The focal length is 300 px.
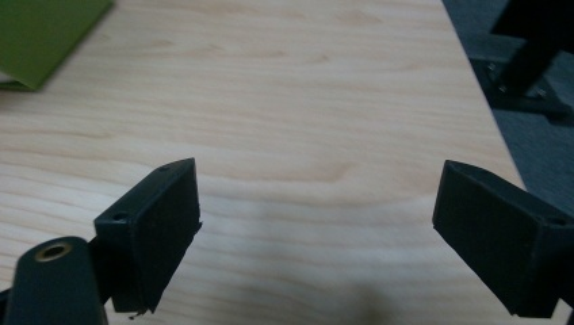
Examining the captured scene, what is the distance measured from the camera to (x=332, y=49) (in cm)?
22.3

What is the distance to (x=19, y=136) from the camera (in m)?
0.16

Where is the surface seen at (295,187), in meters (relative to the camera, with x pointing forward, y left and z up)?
(0.149, -0.005, -0.013)

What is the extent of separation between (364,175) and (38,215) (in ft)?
0.52

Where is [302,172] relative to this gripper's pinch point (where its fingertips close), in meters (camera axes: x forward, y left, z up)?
(0.042, 0.000, 0.001)

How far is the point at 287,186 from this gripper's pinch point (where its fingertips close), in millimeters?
38

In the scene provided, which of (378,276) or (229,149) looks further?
(229,149)

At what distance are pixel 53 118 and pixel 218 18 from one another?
145mm

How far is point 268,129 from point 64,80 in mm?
141

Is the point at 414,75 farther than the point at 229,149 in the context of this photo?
Yes

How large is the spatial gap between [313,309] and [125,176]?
0.363 ft

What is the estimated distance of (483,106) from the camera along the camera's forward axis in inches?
7.49

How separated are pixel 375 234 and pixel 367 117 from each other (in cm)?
7.7

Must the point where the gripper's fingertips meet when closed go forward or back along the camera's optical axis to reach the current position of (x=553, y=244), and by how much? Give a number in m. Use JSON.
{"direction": "back", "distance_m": 0.053}

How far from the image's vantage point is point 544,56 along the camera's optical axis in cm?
106.6

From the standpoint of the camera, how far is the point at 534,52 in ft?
3.54

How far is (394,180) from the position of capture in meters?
0.15

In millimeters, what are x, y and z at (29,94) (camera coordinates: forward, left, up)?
(182, 161, 42)

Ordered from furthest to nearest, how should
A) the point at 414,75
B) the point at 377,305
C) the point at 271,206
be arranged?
the point at 414,75
the point at 271,206
the point at 377,305

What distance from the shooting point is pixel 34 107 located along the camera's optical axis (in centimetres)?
17.6

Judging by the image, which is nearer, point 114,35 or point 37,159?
point 37,159

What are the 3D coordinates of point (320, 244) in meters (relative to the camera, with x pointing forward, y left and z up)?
(0.132, -0.015, -0.037)

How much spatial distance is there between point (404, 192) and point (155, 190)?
12.1 centimetres

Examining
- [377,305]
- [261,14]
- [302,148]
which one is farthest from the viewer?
[261,14]

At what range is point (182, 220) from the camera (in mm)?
80

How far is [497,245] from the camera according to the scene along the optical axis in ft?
0.23

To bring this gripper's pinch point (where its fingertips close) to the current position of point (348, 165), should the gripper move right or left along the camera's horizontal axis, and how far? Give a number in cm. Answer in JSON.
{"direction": "right", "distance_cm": 2.4}
